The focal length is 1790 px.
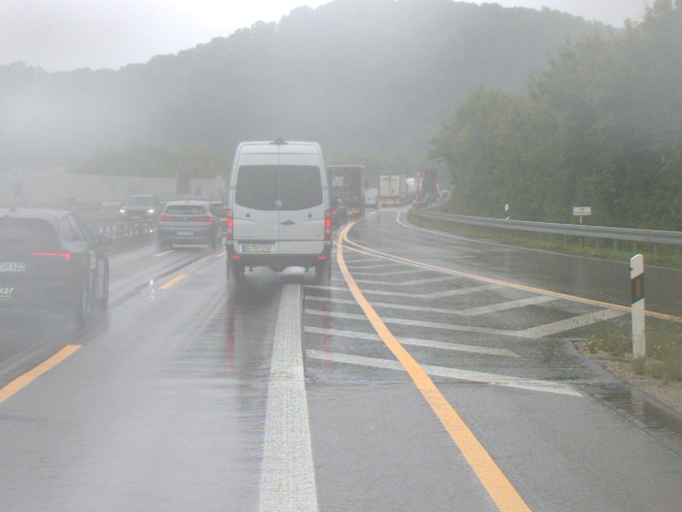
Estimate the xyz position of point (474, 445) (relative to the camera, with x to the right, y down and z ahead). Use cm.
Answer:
(85, 119, 1140)

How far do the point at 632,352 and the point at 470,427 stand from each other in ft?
22.5

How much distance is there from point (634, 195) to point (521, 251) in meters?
4.96

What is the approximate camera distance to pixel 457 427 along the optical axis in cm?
1236

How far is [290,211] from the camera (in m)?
32.2

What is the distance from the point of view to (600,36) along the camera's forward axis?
67714mm

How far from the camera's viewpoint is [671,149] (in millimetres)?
56735

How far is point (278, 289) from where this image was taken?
32.4m

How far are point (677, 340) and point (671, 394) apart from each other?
409 centimetres

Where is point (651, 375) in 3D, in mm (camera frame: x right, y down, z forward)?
(2791, 1063, 16177)

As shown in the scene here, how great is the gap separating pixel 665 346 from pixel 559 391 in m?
3.79

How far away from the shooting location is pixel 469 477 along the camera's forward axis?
1003 cm

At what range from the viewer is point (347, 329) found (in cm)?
3212

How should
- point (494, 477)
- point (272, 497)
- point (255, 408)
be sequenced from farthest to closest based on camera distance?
point (255, 408)
point (494, 477)
point (272, 497)

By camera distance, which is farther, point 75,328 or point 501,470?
point 75,328

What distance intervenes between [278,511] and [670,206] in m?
49.6

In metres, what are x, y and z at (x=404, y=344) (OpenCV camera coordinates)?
(0.69, 0.94, 19.33)

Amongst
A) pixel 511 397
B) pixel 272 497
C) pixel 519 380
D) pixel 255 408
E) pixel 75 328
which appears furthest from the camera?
pixel 255 408

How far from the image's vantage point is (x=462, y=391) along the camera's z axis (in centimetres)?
1449

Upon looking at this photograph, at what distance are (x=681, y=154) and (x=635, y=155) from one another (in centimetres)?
486

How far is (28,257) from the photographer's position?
20.7 metres

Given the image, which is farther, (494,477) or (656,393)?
(656,393)
